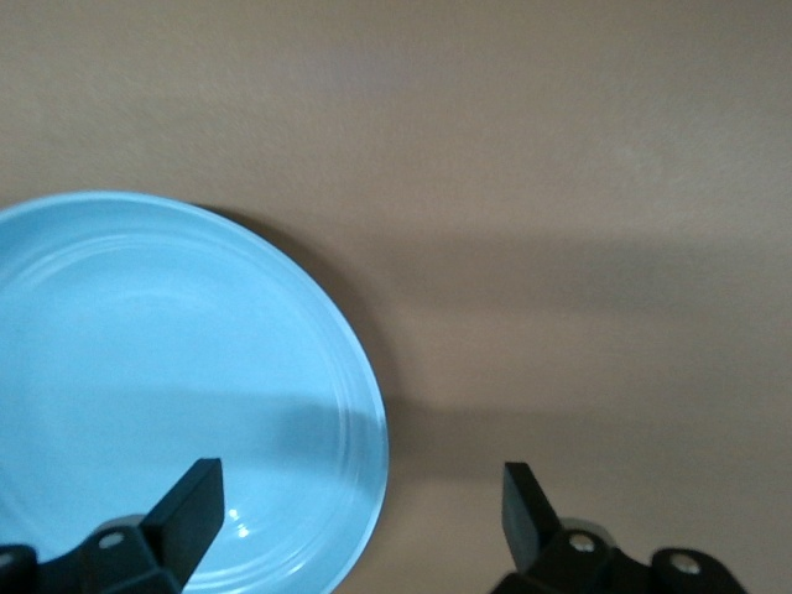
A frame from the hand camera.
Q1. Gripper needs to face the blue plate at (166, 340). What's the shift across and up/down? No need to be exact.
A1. left: 3 inches / up: 2 inches

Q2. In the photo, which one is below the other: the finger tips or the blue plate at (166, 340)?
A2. the finger tips

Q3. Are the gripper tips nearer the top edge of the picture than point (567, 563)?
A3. yes

